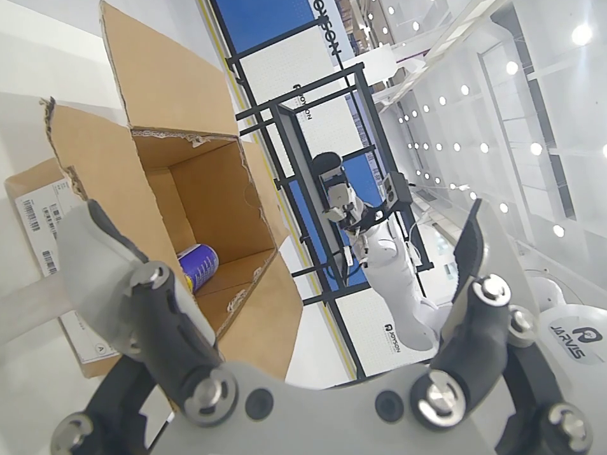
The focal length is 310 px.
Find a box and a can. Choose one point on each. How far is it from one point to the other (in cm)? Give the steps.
Box: pixel (191, 205), depth ≈ 59.3 cm
Can: pixel (198, 261), depth ≈ 48.0 cm
Offset in the image plane ≈ 10.4 cm
Depth offset = 59.3 − 48.0 = 11.3 cm
Distance = √(offset in the image plane² + depth offset²) = √(10.4² + 11.3²) = 15.4 cm
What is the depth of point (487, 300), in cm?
7.6
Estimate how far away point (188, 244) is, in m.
0.573
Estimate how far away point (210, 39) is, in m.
2.977
